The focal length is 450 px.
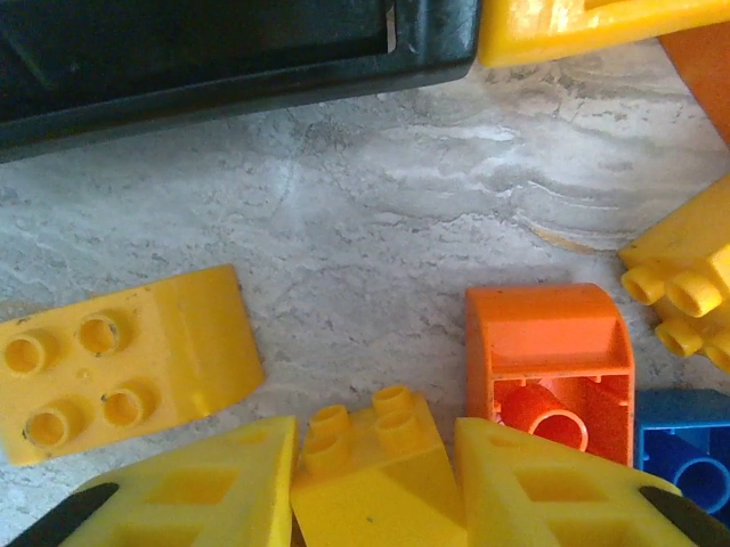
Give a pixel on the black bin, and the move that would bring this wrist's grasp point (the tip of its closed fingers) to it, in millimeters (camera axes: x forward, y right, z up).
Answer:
(228,57), offset (-17, -26, 72)

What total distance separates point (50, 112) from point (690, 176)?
0.143 m

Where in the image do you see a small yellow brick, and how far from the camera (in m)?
[368,462], 0.086 m

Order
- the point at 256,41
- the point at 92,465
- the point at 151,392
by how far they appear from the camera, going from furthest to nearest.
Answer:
the point at 92,465, the point at 151,392, the point at 256,41

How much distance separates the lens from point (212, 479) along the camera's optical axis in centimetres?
7.1

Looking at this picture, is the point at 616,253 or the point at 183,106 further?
the point at 616,253

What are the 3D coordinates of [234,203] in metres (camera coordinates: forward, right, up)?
(0.112, -0.034, 0.018)

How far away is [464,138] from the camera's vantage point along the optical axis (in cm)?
11.1

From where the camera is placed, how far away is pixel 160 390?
0.096 metres

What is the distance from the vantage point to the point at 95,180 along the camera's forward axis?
4.34 inches

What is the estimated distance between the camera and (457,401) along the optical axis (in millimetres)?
117

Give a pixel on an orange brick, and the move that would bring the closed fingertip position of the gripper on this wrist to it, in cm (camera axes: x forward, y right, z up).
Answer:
(549, 365), offset (0.2, 3.7, 1.6)

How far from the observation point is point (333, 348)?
0.378ft

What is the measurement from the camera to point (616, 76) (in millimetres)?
111

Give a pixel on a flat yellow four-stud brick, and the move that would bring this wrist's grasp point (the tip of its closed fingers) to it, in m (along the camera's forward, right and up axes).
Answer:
(120, 377), offset (0.002, -0.055, 0.013)

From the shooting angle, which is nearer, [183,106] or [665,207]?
[183,106]

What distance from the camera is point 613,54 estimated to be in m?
0.110

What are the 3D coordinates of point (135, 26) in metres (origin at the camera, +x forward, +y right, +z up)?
(0.071, -0.038, 0.040)

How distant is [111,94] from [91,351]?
5.1 cm

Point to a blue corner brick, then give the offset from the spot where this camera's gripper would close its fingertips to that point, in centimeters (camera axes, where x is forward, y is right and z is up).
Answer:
[684,455], offset (0.3, 6.7, -0.4)

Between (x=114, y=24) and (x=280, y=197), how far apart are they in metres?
0.050

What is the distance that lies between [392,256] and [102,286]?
7.4cm
